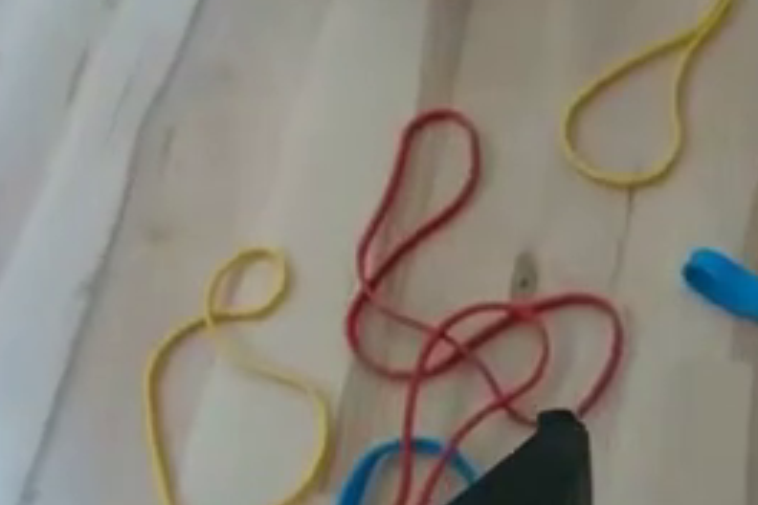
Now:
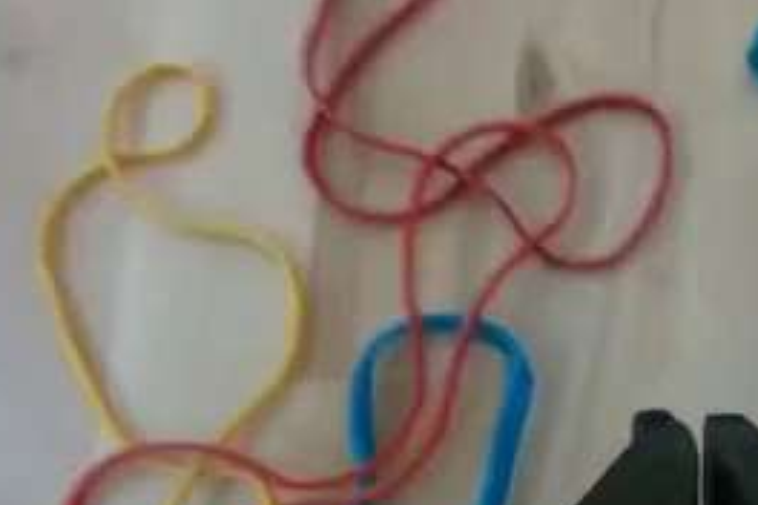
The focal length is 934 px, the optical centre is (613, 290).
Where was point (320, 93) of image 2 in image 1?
[366, 278]
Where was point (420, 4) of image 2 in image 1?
[449, 217]
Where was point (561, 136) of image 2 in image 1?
[541, 319]
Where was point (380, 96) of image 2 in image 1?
[409, 284]
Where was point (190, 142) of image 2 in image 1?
[267, 307]
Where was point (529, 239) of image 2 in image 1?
[502, 399]
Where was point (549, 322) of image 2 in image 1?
hidden
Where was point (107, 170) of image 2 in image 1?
[205, 323]
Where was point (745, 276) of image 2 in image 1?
[665, 444]
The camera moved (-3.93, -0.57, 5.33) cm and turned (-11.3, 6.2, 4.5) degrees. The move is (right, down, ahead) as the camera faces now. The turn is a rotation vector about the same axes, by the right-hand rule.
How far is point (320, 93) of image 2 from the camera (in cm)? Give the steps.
In image 1: (366, 278)
Lens distortion: small
Corrected for the turn = (366, 278) rotated by (11.3, -6.2, -4.5) degrees = (240, 112)
Disparity in x = 240 - 320 = -80 px
Pixels from centre = 240 - 613 = -373 px
Depth = (focal length * move right - pixels from centre * move ahead) / disparity = (934 * (-3.93) - (-373) * 5.33) / (-80) = (-3670.62 - (-1988.09)) / (-80) = -1682.53 / (-80) = 21.0 cm
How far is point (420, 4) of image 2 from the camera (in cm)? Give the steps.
In image 1: (449, 217)
Lens distortion: small
Corrected for the turn = (449, 217) rotated by (11.3, -6.2, -4.5) degrees = (321, 40)
Disparity in x = 321 - 420 = -99 px
Pixels from centre = 321 - 613 = -292 px
Depth = (focal length * move right - pixels from centre * move ahead) / disparity = (934 * (-3.93) - (-292) * 5.33) / (-99) = (-3670.62 - (-1556.36)) / (-99) = -2114.26 / (-99) = 21.4 cm
